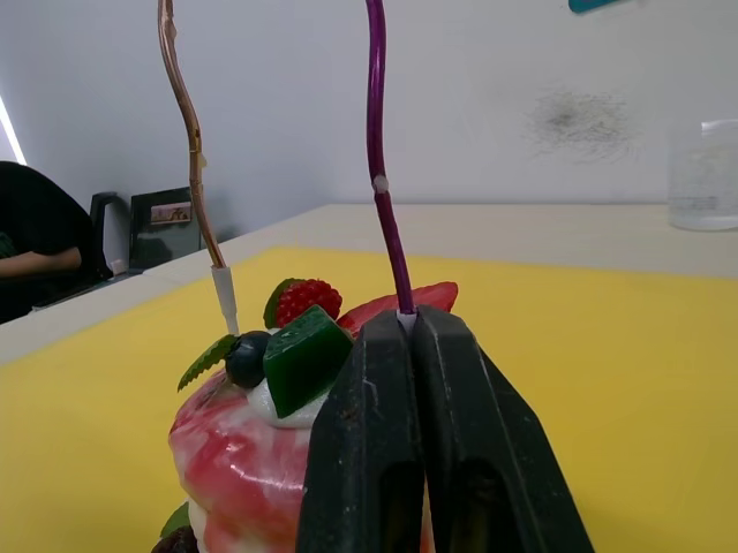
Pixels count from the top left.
Query: Does the point at (394, 340) appear deeper in the image than the red strawberry seen at (436, 296)?
Result: No
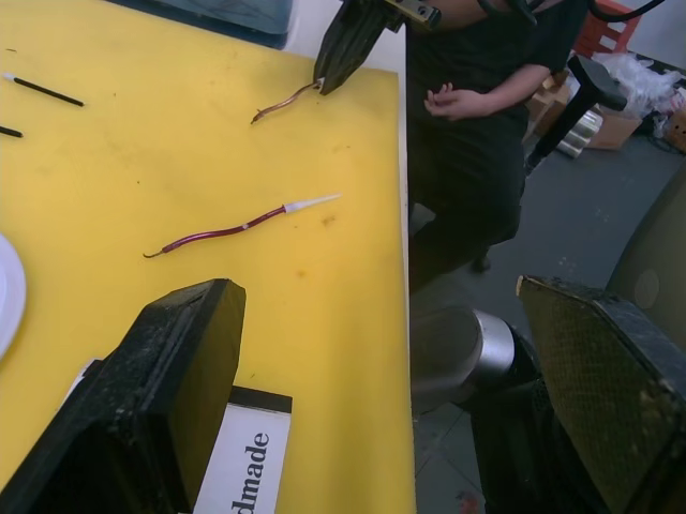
Query: Does the point at (392, 150) appear deeper in the image than the person seen at (482, 96)?
Result: No
